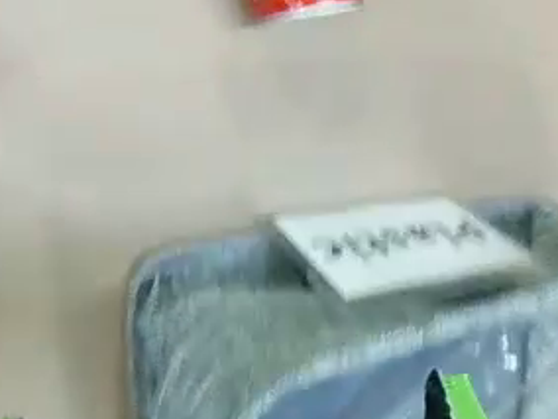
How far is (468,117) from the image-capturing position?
40.1 cm

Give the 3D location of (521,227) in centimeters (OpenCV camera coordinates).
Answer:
(14.4, 1.0, 40.6)

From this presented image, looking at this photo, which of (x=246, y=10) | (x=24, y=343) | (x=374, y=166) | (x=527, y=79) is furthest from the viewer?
(x=527, y=79)

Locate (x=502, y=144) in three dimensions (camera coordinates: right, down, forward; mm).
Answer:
(134, -39, 414)

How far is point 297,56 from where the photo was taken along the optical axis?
0.35 m

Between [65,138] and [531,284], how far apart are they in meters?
0.21

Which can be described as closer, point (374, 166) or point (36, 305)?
point (36, 305)

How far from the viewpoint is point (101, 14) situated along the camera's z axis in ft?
0.98

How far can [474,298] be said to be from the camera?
0.28 meters

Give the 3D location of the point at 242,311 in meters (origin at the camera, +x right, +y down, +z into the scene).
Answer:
(-0.014, 0.039, 0.274)

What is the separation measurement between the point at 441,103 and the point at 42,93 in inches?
8.50

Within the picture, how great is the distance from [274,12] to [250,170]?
7.7cm

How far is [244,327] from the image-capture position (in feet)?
0.85

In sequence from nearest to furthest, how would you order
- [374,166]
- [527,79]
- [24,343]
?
[24,343]
[374,166]
[527,79]

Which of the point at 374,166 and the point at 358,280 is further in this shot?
the point at 374,166

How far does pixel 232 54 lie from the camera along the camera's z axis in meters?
0.33

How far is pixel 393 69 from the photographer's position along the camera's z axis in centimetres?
37.3

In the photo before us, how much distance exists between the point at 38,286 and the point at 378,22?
8.52 inches

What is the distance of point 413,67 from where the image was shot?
0.38 metres

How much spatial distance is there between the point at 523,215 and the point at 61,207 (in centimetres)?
27.0

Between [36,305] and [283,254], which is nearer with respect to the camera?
[36,305]

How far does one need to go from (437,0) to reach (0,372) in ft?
0.98

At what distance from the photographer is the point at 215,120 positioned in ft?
1.08
